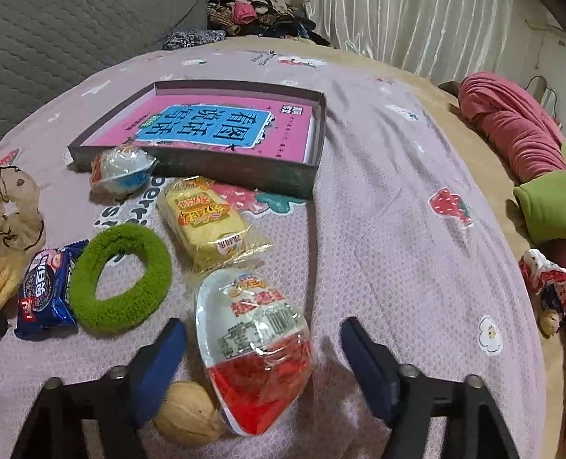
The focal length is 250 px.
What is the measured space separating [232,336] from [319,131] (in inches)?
10.63

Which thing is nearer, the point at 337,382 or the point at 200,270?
the point at 337,382

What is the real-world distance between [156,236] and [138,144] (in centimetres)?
19.3

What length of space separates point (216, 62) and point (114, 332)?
26.17 inches

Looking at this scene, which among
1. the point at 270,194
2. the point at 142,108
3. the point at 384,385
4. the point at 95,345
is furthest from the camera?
the point at 142,108

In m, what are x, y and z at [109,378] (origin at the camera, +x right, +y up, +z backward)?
(-0.057, -0.048, -0.056)

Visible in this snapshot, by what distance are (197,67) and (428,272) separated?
0.63 meters

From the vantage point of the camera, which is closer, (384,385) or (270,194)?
(384,385)

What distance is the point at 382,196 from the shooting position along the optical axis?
0.765 feet

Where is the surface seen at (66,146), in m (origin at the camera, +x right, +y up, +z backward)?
(-0.325, 0.140, -0.260)

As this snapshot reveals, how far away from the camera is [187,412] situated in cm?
7.8

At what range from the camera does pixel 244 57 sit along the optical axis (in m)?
0.61

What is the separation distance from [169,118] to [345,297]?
33.9 centimetres

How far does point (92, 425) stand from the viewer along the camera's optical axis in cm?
7.2

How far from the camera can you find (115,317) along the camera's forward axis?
0.348ft

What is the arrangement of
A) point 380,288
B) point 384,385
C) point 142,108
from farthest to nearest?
point 142,108 > point 380,288 > point 384,385

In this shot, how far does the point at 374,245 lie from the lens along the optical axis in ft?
0.61

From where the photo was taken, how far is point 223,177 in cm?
22.9

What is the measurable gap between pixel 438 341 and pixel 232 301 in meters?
0.14

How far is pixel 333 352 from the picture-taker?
0.393ft

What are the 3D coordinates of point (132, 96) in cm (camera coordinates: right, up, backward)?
(-24.3, 23.2, -31.8)

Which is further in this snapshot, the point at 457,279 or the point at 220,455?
the point at 457,279

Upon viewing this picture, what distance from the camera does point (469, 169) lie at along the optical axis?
0.35 m
